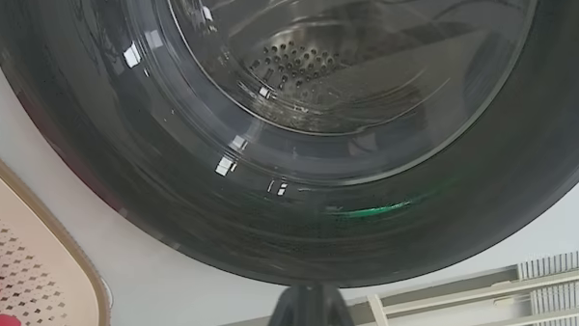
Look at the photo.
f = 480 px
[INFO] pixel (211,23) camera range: 0.41m
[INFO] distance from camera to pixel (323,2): 0.39m
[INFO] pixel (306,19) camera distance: 0.40m
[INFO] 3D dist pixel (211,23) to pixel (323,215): 0.19m
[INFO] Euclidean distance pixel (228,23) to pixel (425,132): 0.19m
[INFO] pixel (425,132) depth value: 0.40m
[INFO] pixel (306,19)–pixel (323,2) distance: 0.02m
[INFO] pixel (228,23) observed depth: 0.41m
